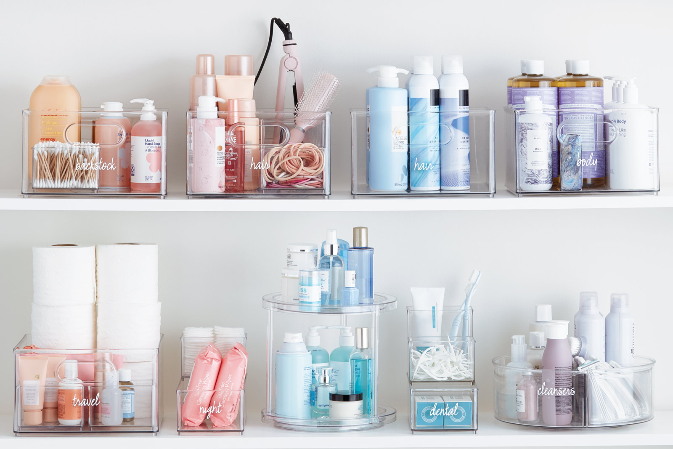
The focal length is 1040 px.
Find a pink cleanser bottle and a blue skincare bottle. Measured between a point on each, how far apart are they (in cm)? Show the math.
Pink cleanser bottle: pixel (557, 375), depth ~ 182.3 cm
Blue skincare bottle: pixel (388, 131), depth ~ 178.5 cm
Gap in the image plane ~ 51.7 cm
Depth gap = 182.3 - 178.5 = 3.8 cm
Distance = sqrt(gap in the image plane**2 + depth gap**2) = sqrt(51.7**2 + 3.8**2) = 51.8 cm
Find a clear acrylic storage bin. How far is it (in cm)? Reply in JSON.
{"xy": [578, 398], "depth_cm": 184.2}
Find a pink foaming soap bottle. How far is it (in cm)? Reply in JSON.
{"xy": [208, 147], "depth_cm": 176.4}
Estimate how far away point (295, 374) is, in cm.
183.7
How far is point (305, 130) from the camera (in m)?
1.806
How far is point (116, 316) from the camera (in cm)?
182.5
